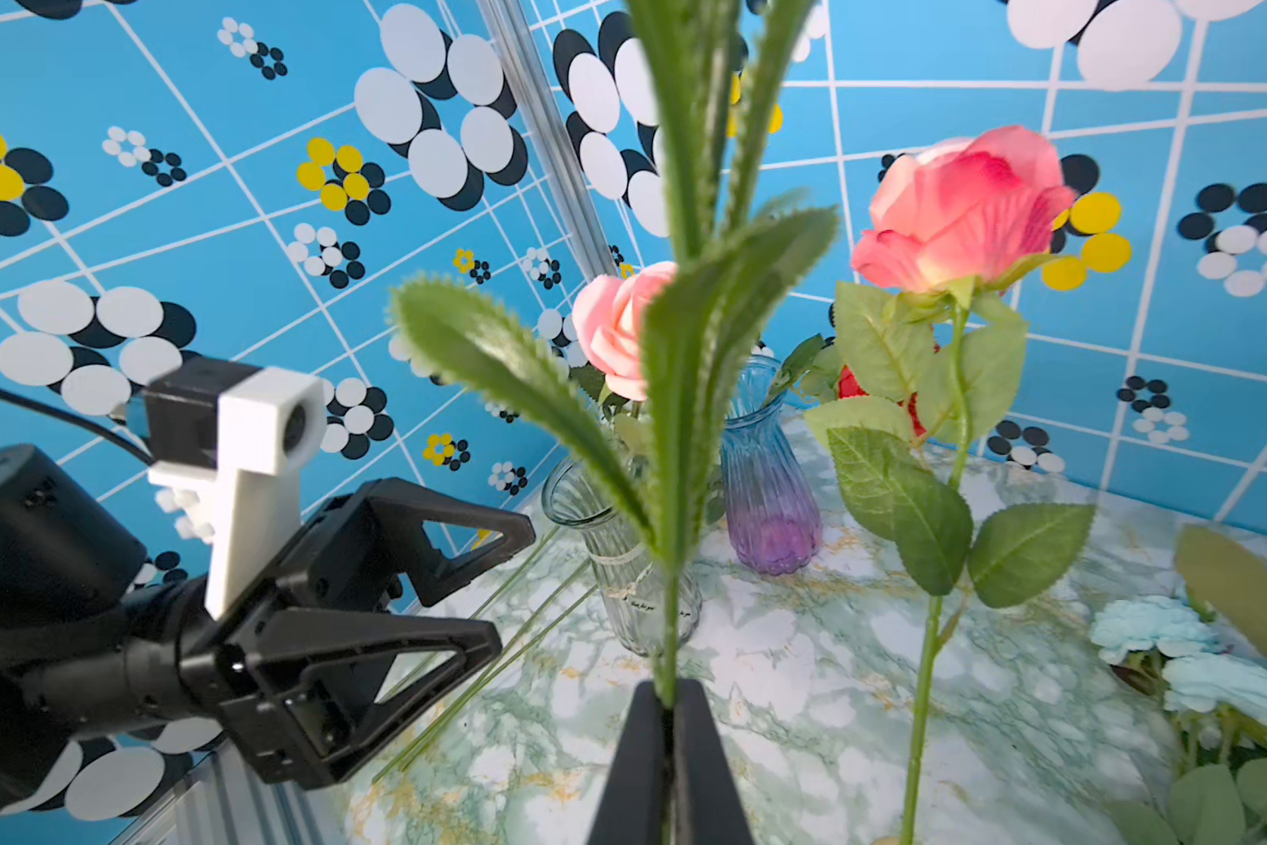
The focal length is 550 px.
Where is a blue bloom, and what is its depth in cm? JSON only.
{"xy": [1140, 623], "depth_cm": 42.6}
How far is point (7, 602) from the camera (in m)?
0.205
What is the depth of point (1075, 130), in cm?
41.9
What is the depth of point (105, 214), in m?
0.520
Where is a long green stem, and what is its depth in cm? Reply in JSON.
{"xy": [960, 310], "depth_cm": 22.1}
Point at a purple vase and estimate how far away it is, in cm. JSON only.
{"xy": [770, 504], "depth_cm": 56.2}
